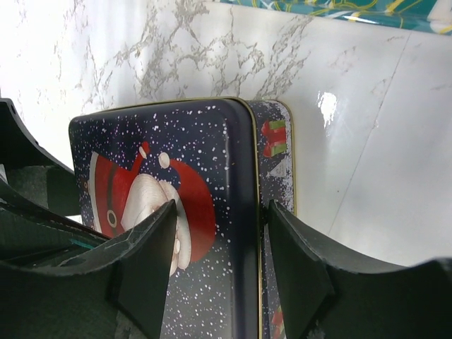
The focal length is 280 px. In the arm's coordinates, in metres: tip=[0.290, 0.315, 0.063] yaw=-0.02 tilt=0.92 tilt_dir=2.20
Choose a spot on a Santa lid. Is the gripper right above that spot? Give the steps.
Santa lid: pixel (193, 191)
Where the gripper would land: (221, 208)
Offset right in the picture ≈ -0.006 m
Offset up in the picture ≈ 0.012 m
Picture right, in the arm's axes = (cos(yaw), sin(yaw)) = (cos(-0.02), sin(-0.02)) = (1.000, -0.020)
Picture up, in the arm's axes = (-sin(yaw), cos(yaw)) = (0.020, 1.000)
Move = offset right × picture right + offset up × picture up = -0.006 × (1.000, -0.020) + 0.012 × (0.020, 1.000) = (-0.006, 0.012) m
New position = tip + move = (0.290, 0.315) + (-0.006, 0.012) = (0.284, 0.327) m
Length of the move = √((-0.006)² + 0.012²) = 0.013 m
Lined up (within 0.02 m)? 0.013 < 0.02, so yes
